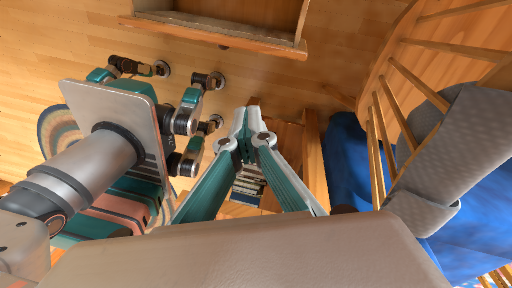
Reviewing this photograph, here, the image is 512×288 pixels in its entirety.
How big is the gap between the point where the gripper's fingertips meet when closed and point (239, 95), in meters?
0.95

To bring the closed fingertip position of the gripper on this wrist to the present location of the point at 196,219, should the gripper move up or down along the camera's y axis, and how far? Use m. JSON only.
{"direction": "down", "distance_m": 0.053}

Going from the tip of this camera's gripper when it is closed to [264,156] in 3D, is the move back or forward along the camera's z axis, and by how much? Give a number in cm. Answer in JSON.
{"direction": "back", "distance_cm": 6.2}

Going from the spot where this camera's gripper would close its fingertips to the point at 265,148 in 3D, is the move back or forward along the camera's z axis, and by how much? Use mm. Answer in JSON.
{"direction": "back", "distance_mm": 57}

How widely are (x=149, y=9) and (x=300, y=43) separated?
38.5 cm

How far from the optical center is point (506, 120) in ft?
0.44

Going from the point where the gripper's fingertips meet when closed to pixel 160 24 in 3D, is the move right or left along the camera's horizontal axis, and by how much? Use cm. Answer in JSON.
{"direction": "left", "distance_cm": 20.3}

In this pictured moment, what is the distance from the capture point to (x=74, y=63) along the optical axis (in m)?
1.16

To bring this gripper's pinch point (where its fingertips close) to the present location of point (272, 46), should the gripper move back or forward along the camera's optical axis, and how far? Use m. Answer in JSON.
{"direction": "forward", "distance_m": 0.226}

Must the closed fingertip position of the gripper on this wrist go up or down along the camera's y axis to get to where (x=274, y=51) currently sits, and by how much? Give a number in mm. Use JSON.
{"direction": "up", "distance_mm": 179}

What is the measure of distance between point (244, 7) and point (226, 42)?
7.91 inches

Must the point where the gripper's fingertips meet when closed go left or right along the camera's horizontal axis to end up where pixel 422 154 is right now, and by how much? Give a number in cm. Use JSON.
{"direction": "right", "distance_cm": 16.4}

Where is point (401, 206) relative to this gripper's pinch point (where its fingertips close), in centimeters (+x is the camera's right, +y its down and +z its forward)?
(16.0, 8.3, 2.7)

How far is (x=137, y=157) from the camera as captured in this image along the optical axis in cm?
66.6

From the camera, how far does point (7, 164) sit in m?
2.04

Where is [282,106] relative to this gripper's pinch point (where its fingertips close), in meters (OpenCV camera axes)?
(0.158, -0.196, 0.901)

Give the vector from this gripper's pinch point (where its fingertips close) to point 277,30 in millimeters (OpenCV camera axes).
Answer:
(68, -306, 366)

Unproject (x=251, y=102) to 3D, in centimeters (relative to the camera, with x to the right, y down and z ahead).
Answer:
(-2.4, -22.1, 100.3)

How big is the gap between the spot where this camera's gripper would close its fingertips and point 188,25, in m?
0.38

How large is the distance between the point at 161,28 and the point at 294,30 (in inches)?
13.58
